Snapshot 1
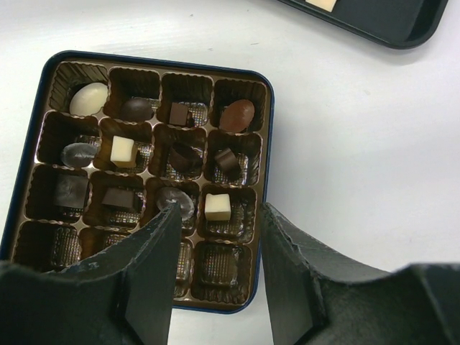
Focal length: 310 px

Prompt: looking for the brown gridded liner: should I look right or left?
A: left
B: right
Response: A

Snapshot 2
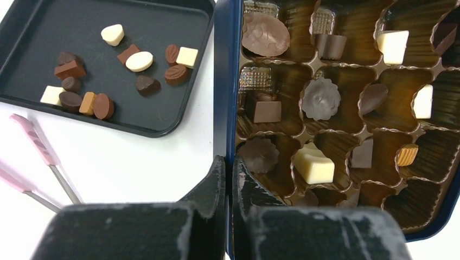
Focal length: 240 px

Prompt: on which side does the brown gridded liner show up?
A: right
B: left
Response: A

